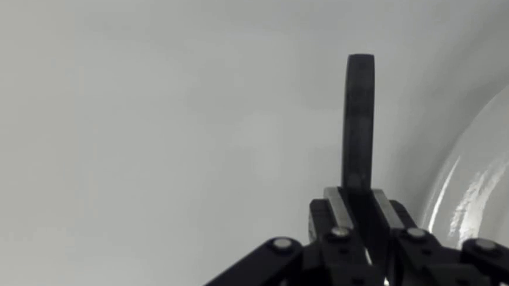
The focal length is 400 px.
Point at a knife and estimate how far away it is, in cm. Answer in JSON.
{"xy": [359, 119], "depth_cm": 16.0}
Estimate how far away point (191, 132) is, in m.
0.219
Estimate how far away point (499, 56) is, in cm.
19.6
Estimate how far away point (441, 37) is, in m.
0.197
